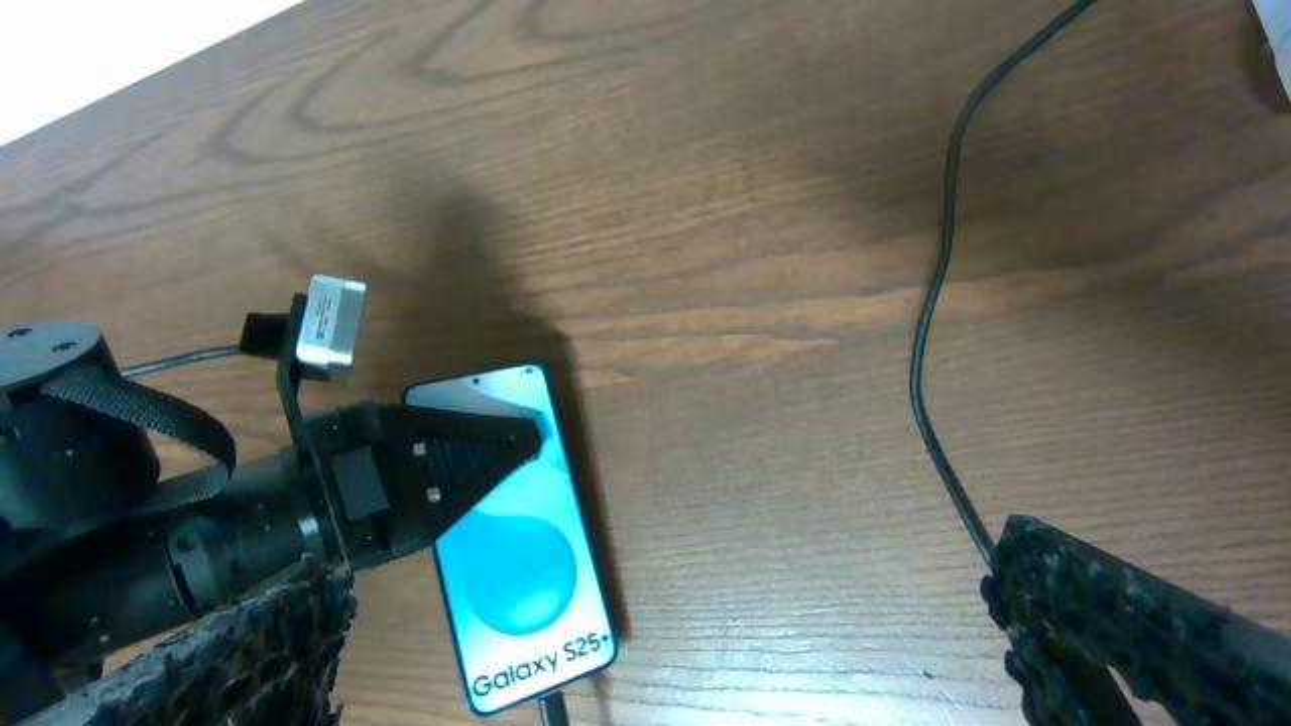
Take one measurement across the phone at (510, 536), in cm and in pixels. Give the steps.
Physical size ≈ 7.8 cm
Opposite edges: (433, 554), (583, 520)
Size in pixels = √((583 − 433)² + (554 − 520)²) = 154 px
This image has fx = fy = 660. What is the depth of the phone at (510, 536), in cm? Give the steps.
Depth = focal length × physical size / size in pixels = 660 × 7.8 / 154 = 33.4 cm
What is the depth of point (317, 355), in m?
0.283
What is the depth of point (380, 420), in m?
0.277
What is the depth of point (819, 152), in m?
0.341
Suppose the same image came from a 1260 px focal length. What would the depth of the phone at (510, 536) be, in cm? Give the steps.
Depth = focal length × physical size / size in pixels = 1260 × 7.8 / 154 = 63.8 cm
